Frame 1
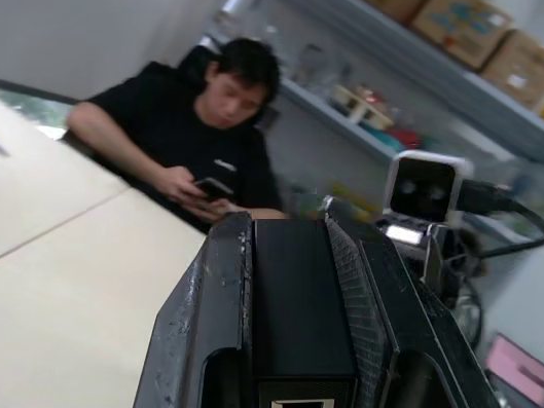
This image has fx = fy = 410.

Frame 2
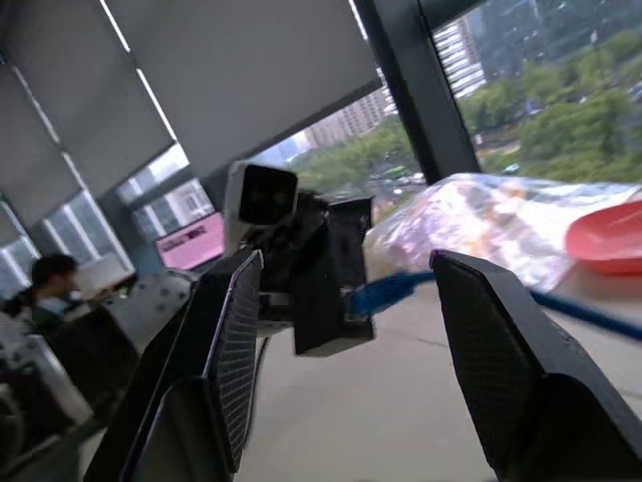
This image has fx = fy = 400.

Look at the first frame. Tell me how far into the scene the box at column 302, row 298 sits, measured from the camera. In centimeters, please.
It's roughly 7.8cm from the lens.
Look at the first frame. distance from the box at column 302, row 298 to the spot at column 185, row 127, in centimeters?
Approximately 105.4cm.
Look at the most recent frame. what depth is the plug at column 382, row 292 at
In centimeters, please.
Roughly 14.4cm.
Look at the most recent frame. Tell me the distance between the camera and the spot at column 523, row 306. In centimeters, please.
The spot at column 523, row 306 sits about 6.9cm away.
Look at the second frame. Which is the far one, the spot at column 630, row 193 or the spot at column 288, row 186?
My answer is the spot at column 630, row 193.
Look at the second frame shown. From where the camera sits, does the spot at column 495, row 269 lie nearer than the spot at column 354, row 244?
Yes
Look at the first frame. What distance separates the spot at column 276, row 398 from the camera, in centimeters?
6.7cm, roughly.
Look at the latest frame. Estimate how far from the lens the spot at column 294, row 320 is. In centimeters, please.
Around 18.2cm.
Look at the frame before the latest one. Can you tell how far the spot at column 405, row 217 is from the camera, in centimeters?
Around 26.0cm.
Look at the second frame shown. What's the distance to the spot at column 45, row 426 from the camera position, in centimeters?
About 21.7cm from the camera.
